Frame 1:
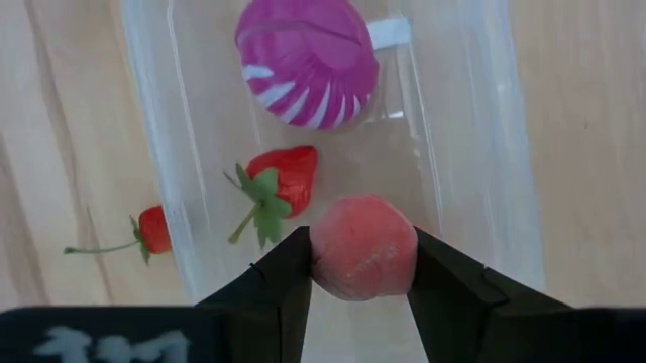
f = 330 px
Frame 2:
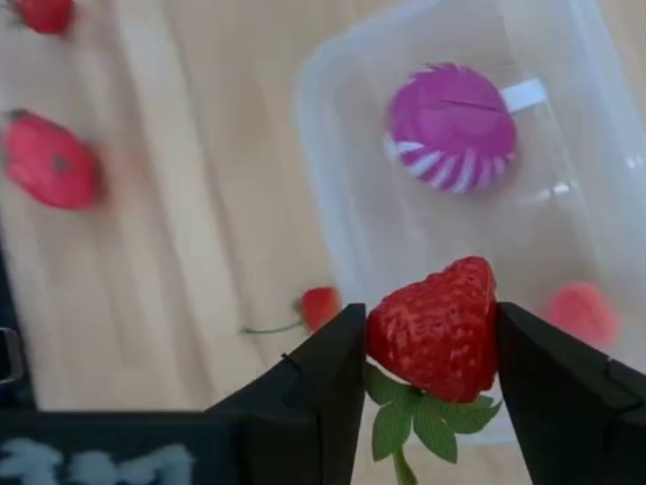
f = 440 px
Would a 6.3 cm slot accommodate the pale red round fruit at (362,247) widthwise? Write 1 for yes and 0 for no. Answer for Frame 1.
1
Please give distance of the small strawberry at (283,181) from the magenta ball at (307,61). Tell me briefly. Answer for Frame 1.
Roughly 5 cm in a straight line.
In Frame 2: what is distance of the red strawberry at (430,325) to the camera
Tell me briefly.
Depth: 9 cm.
